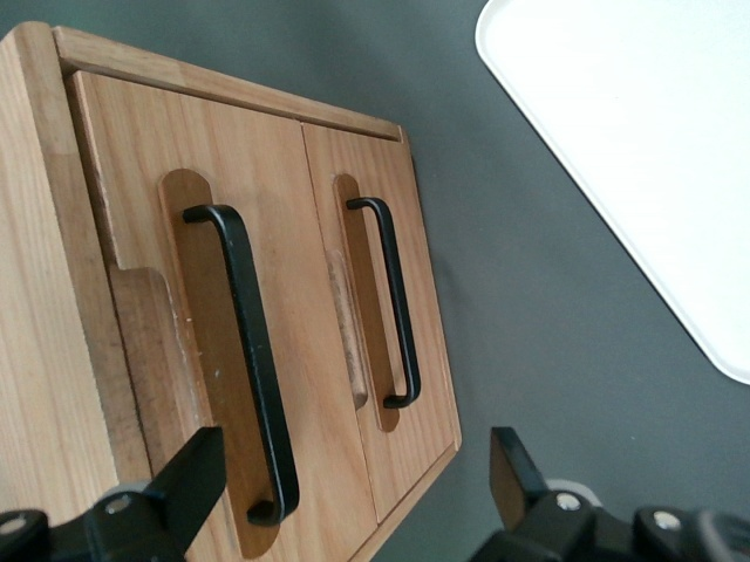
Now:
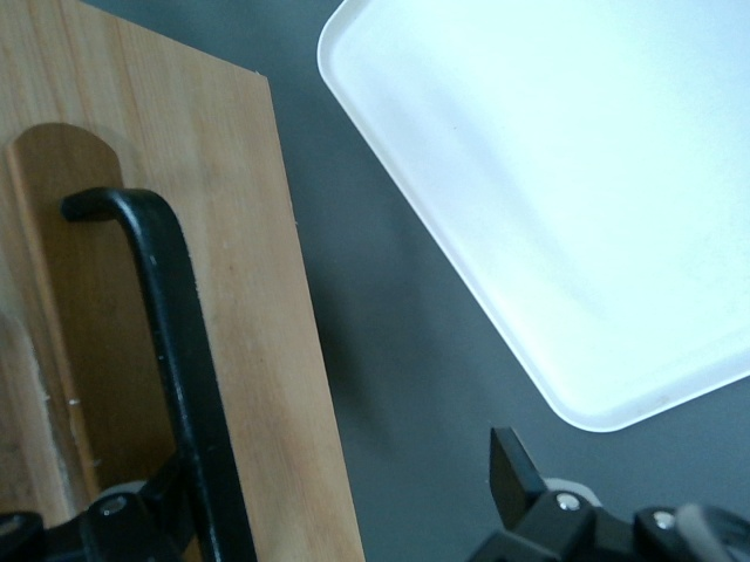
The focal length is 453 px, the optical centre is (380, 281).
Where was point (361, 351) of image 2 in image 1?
[504, 315]
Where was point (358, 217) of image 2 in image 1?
[508, 186]
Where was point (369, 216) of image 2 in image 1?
[521, 185]
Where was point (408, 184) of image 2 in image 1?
[564, 153]
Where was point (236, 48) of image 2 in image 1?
[386, 31]
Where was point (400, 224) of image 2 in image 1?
[553, 192]
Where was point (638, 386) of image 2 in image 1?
out of view
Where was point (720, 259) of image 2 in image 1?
out of view
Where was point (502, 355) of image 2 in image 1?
[657, 315]
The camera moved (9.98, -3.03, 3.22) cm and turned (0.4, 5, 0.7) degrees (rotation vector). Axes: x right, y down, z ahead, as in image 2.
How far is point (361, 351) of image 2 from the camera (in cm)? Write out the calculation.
Same point in image 1: (504, 315)
Lens distortion: small
Corrected for the turn = (504, 315) rotated by (-0.4, -5, -0.7) degrees = (463, 316)
Parallax in x = 463 - 361 = 102 px
Pixels from centre = 463 - 380 = 83 px
Depth = (focal length * move right - pixels from centre * move ahead) / parallax = (453 * 9.98 - 83 * 3.22) / 102 = (4520.94 - 267.26) / 102 = 4253.68 / 102 = 41.7 cm
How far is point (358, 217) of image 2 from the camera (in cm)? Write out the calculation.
Same point in image 1: (508, 186)
Lens distortion: small
Corrected for the turn = (508, 186) rotated by (-0.4, -5, -0.7) degrees = (465, 190)
Parallax in x = 465 - 358 = 107 px
Pixels from centre = 465 - 380 = 85 px
Depth = (focal length * move right - pixels from centre * move ahead) / parallax = (453 * 9.98 - 85 * 3.22) / 107 = (4520.94 - 273.7) / 107 = 4247.24 / 107 = 39.7 cm
